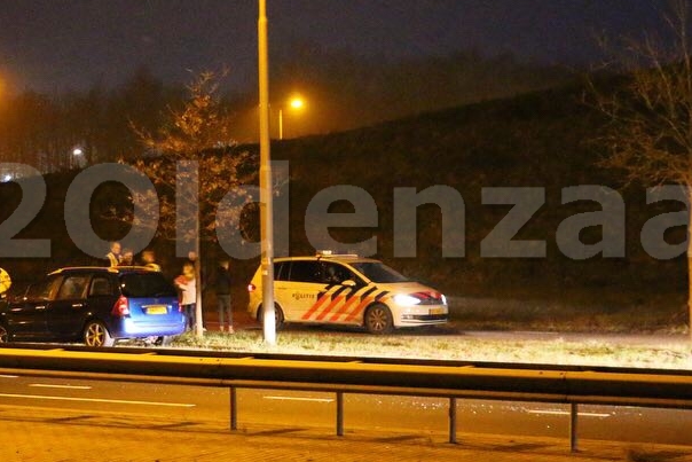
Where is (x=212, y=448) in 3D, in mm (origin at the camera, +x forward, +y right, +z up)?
(13036, -1253, -2044)

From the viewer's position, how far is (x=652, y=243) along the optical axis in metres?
40.9

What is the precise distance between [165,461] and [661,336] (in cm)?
1812

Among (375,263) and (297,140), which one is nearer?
(375,263)

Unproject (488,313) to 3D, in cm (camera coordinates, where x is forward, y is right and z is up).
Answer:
(3508, 362, -209)

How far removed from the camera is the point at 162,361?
47.2 feet

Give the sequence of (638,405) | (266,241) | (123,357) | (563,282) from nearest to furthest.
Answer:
(638,405)
(123,357)
(266,241)
(563,282)

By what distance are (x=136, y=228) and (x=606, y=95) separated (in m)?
18.0

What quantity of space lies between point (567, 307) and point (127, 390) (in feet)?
59.3

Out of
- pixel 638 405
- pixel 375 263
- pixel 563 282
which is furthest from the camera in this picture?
pixel 563 282

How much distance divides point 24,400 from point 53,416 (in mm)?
3311

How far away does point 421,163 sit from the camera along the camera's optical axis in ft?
170

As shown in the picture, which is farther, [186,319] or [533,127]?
[533,127]

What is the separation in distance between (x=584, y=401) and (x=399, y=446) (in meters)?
1.85

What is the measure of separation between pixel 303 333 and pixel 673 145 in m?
19.4

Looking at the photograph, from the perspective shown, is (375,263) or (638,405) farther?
(375,263)

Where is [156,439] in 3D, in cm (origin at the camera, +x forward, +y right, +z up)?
(1369, -187, -206)

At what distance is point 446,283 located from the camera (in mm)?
42143

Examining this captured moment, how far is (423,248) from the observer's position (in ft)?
148

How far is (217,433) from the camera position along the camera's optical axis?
46.3ft

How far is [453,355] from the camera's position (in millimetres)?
23068

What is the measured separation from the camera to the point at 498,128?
5248cm

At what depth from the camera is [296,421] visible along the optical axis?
1587 centimetres
